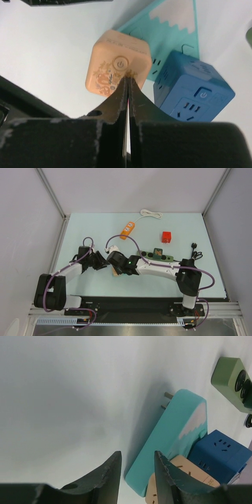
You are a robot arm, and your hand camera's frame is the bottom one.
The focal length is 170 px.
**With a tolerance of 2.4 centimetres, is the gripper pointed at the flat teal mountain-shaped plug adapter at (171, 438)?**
no

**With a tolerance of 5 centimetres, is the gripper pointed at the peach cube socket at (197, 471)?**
no

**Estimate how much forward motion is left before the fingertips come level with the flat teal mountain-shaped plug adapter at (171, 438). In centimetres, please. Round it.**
approx. 3 centimetres

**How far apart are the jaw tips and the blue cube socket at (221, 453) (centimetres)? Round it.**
approx. 13 centimetres

